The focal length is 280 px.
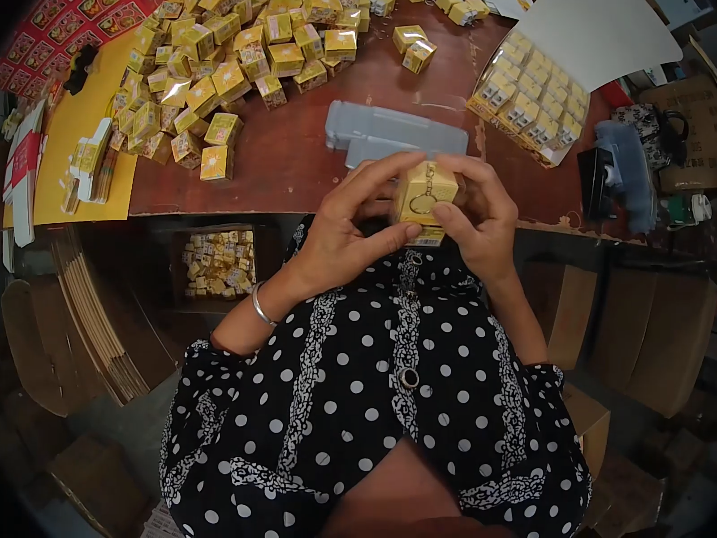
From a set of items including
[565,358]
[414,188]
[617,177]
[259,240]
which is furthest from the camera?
[565,358]

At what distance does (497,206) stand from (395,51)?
0.378 m

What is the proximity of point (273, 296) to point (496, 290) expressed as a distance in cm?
24.3

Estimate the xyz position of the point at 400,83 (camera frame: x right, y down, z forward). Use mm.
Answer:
(70, -322, 401)

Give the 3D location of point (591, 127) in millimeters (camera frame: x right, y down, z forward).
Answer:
(542, -328, 410)

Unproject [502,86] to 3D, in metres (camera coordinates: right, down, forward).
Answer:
(0.219, -0.281, 0.316)

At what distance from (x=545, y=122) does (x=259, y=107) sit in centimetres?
47.3

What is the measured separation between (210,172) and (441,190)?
0.340 metres

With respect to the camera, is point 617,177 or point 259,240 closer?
point 617,177

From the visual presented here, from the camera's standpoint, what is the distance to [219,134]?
0.353 m

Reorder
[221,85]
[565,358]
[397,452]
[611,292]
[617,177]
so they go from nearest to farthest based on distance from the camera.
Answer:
[397,452], [221,85], [617,177], [565,358], [611,292]

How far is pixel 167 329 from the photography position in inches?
27.81

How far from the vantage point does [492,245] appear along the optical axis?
235 mm

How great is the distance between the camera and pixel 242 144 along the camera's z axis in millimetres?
390

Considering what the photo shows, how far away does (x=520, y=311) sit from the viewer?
296 millimetres

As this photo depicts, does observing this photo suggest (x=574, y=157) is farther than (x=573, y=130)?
Yes

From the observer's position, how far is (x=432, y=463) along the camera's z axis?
0.521 feet

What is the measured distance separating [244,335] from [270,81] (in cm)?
36.7

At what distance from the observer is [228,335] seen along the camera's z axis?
0.326 metres

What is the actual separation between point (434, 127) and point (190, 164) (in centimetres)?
39.1

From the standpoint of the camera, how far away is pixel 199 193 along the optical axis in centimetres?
39.5

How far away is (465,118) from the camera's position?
0.397 meters
